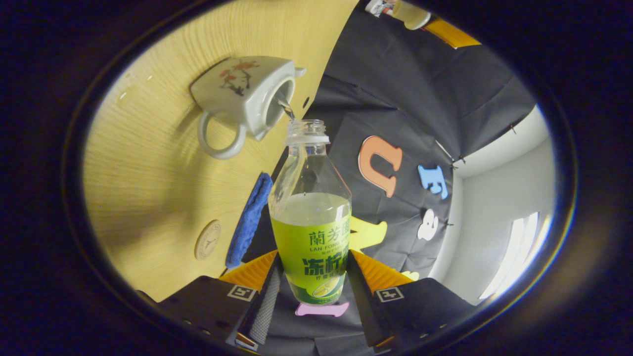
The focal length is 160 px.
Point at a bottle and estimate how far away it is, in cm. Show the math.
Location: (310, 194)
Edge pixels: (269, 211), (351, 213)
Size in pixels = √((351 − 269)² + (213 − 211)²) = 82 px
Physical size ≈ 5.4 cm
Depth = focal length × physical size / size in pixels = 160 × 5.4 / 82 = 10.5 cm
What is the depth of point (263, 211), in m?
0.62
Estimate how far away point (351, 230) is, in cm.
73.5
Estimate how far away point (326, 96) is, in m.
0.80
